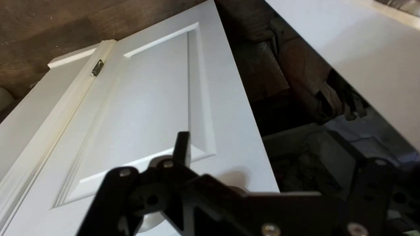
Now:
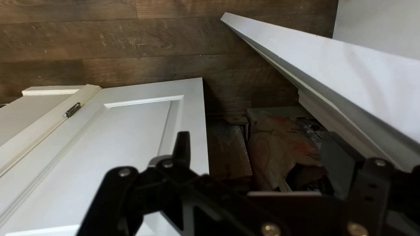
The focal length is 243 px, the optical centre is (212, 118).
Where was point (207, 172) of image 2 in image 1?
[241, 89]
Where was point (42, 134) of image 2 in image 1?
[78, 96]
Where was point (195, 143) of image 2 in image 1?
[222, 65]
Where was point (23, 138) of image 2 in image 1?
[64, 104]
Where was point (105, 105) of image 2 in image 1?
[124, 55]
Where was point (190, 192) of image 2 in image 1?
on the gripper
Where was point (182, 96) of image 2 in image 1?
[197, 23]
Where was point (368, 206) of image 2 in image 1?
on the gripper
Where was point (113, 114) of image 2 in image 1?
[135, 61]
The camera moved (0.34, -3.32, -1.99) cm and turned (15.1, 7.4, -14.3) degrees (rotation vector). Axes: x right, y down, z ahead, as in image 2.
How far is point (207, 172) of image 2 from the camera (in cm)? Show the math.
Match in image 1: (241, 89)
Lens distortion: small
Without the rotation = (241, 89) rotated by (-15.1, -7.4, 14.3) degrees = (208, 157)
Disparity in y = 157 - 172 = -15 px
Pixels from centre = 157 - 118 = 39 px
Depth = (focal length * move down - pixels from centre * move ahead) / disparity = (243 * (-3.32) - 39 * (-1.99)) / (-15) = (-806.76 - (-77.61)) / (-15) = -729.15 / (-15) = 48.6 cm
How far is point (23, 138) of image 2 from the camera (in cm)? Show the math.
Match in image 1: (64, 104)
Lens distortion: small
Without the rotation = (64, 104) rotated by (-15.1, -7.4, 14.3) degrees = (18, 126)
Disparity in y = 126 - 138 = -12 px
Pixels from centre = 126 - 118 = 8 px
Depth = (focal length * move down - pixels from centre * move ahead) / disparity = (243 * (-3.32) - 8 * (-1.99)) / (-12) = (-806.76 - (-15.92)) / (-12) = -790.84 / (-12) = 65.9 cm
